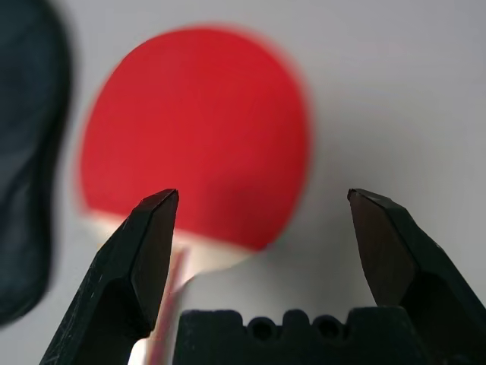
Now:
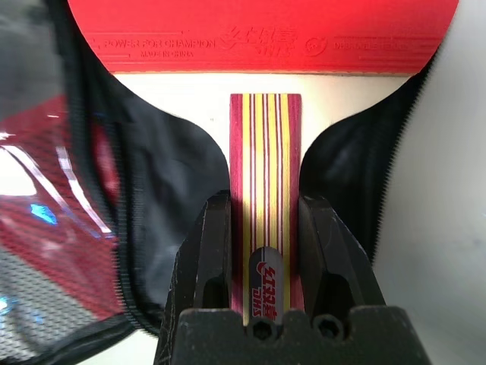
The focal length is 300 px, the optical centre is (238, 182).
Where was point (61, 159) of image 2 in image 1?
out of view
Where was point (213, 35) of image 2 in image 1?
out of view
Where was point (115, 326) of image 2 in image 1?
out of view
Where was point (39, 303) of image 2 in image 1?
out of view
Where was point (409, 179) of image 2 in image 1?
[66, 183]
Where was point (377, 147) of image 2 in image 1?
[40, 168]
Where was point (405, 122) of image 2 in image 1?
[59, 149]
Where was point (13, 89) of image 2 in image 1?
out of view
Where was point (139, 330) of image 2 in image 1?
out of view
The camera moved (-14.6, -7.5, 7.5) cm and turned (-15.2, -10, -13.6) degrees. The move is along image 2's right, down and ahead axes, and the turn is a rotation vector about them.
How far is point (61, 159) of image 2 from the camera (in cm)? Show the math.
Match in image 1: out of view, so can't triangulate
Estimated depth ≈ 15.9 cm
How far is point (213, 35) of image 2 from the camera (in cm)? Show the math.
Match in image 1: out of view, so can't triangulate
Estimated depth ≈ 10.6 cm
